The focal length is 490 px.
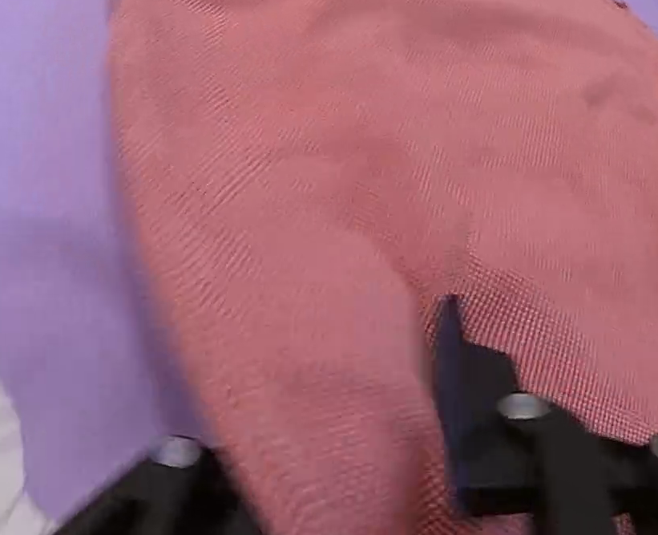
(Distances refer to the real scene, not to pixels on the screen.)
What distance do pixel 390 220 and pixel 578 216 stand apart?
0.232ft

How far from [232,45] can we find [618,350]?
5.93 inches

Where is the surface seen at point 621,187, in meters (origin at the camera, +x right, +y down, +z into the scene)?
(0.113, -0.029, 0.164)

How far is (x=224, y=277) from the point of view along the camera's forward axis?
10.4 cm

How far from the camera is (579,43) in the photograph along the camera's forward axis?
223 mm

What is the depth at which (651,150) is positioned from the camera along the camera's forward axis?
7.32 inches

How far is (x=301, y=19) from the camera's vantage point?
0.513 feet

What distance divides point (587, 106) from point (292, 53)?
0.444ft

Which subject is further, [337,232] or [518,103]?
[518,103]

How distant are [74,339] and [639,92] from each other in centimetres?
27.7

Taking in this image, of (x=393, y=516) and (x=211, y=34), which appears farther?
(x=211, y=34)

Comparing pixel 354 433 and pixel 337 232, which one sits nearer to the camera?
pixel 354 433

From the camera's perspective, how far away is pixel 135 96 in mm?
120

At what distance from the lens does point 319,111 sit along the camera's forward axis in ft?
0.458

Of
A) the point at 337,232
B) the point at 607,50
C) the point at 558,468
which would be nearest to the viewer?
the point at 558,468

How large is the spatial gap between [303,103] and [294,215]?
40 millimetres

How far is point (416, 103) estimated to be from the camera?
0.503 feet

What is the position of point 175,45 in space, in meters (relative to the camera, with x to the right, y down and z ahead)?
(-0.049, -0.064, 0.133)

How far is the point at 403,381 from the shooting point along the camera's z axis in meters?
0.102

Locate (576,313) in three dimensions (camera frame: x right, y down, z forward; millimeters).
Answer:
(70, 15, 129)

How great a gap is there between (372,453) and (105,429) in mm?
55

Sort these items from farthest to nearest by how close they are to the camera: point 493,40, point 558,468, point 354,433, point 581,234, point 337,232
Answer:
1. point 493,40
2. point 581,234
3. point 337,232
4. point 354,433
5. point 558,468

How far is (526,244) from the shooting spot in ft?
0.450
